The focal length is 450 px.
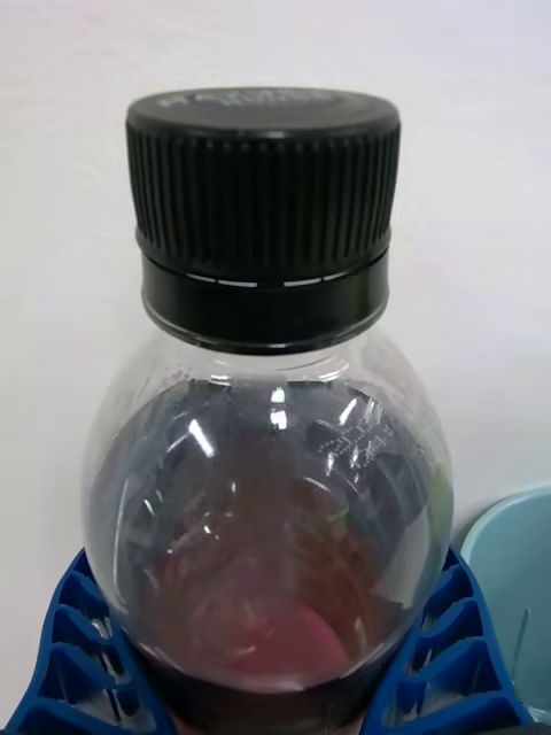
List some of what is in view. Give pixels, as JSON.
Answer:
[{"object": "bottle", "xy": [271, 482]}]

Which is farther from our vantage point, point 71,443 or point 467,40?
point 71,443

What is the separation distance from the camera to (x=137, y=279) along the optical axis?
0.583ft

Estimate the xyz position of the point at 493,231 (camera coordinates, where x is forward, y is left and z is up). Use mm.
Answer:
(188, -92, 58)

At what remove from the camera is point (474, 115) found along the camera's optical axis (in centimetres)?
16.9

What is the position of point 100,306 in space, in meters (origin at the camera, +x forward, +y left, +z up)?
(0.178, 0.069, 0.025)

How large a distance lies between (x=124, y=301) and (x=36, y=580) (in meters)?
0.153

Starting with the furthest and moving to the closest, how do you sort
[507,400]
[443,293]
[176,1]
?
[507,400] > [443,293] > [176,1]

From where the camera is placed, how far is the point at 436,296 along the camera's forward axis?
7.73 inches

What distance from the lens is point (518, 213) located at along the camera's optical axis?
0.187 metres

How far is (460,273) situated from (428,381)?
5.2 centimetres

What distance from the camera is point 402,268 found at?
189 mm

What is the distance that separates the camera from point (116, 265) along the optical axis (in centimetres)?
17.4

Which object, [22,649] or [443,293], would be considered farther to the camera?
[22,649]

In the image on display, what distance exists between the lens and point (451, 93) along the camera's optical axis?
0.542ft

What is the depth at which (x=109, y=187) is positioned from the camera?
0.165 m

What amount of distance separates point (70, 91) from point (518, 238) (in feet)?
0.598
